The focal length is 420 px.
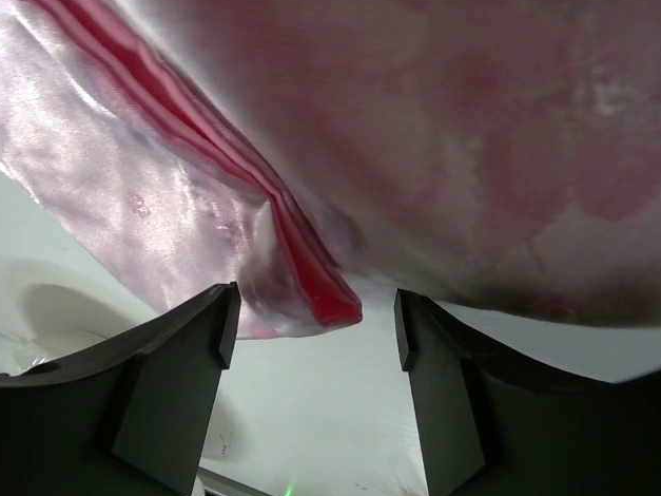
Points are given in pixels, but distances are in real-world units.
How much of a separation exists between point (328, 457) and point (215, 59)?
0.793ft

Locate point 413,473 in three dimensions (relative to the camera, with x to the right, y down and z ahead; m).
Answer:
(0.047, 0.126, 0.229)

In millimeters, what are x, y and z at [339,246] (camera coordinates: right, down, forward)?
(3, 0, 138)

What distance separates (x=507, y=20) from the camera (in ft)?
0.278

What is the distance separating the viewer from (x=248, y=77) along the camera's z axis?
11.5 centimetres

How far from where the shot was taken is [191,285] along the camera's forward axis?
0.580 ft

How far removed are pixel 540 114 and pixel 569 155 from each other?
12 mm

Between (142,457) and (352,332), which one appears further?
(352,332)

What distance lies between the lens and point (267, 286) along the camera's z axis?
0.440ft

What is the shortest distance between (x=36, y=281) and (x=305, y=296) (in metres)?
0.251

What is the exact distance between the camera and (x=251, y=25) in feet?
0.346

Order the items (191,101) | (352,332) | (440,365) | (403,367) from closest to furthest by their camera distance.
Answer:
1. (440,365)
2. (191,101)
3. (403,367)
4. (352,332)

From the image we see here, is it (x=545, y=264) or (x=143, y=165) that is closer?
(x=545, y=264)

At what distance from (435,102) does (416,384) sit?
8.0 centimetres

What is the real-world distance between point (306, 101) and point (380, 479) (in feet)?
0.767

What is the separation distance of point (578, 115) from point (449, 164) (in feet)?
0.100

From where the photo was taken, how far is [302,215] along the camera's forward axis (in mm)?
131

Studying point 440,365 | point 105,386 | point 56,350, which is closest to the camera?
point 105,386

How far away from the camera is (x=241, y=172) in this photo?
125mm

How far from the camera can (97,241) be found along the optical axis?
19.0 centimetres

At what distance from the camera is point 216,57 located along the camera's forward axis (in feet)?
0.372

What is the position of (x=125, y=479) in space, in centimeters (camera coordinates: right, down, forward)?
(-3.9, 4.5, 7.9)
